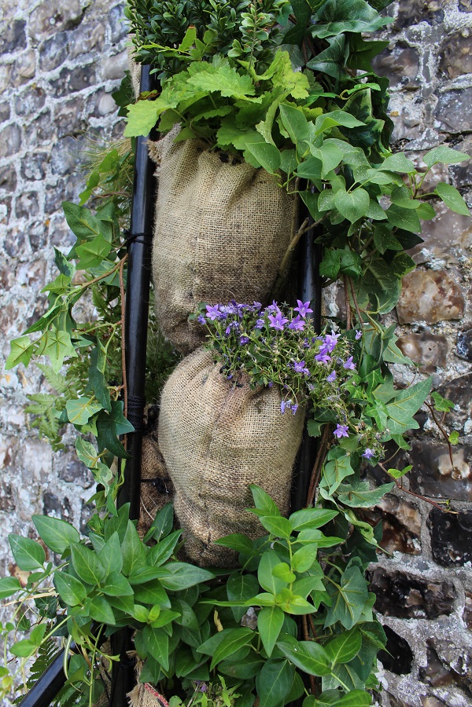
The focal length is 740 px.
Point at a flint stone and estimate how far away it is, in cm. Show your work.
Location: (411, 595)
Edges: (370, 587), (453, 604)
Apparent span = sqrt((453 - 370)^2 + (604 - 587)^2) = 85 px
Physical span: about 12.9 cm
Depth = focal length * physical span / apparent span = 740 * 12.9 / 85 = 112.3 cm
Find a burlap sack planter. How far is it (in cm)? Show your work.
Location: (223, 453)
Edges: (211, 353), (228, 565)
Apparent span = sqrt((228 - 211)^2 + (565 - 353)^2) = 213 px
Physical span: about 23.7 cm
Depth = focal length * physical span / apparent span = 740 * 23.7 / 213 = 82.3 cm
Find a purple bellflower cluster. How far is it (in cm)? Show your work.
Location: (286, 357)
Edges: (201, 305), (373, 445)
Apparent span = sqrt((373 - 201)^2 + (445 - 305)^2) = 222 px
Physical span: about 24.4 cm
Depth = focal length * physical span / apparent span = 740 * 24.4 / 222 = 81.3 cm
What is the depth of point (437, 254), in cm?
113.0
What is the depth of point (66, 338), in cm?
90.3
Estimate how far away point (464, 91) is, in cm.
110.9
